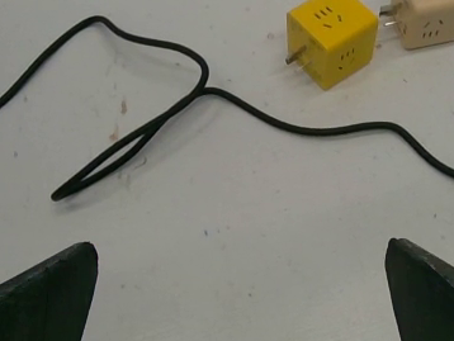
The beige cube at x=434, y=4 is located 36.7 cm from the end effector's fingertips.
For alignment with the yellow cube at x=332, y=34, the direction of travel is right.
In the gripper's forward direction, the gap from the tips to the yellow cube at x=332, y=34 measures 28.5 cm.
